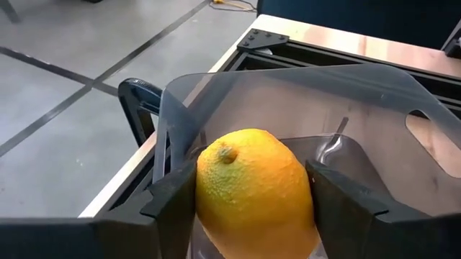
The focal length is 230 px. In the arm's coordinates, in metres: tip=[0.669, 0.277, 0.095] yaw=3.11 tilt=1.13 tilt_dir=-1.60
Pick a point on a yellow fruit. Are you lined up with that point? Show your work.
Yellow fruit: at (253, 198)
Going straight down, the gripper lands at: (253, 172)
Gap right in the image ~ -0.002 m
Gap up in the image ~ -0.023 m
Image right, in the arm's axes = (cos(yaw), sin(yaw)) = (cos(3.11), sin(3.11)) = (-1.000, 0.032)
Image up, in the arm's axes = (-sin(yaw), cos(yaw)) = (-0.032, -1.000)
Move = gap right * image right + gap up * image up = -0.002 * (-1.000, 0.032) + (-0.023) * (-0.032, -1.000) = (0.003, 0.023) m
New position = tip + move = (0.669, 0.277) + (0.003, 0.023) = (0.672, 0.300) m
Length of the move = sqrt(0.003**2 + 0.023**2) = 0.023 m
Lined up (within 0.02 m)? 0.023 >= 0.02, so no
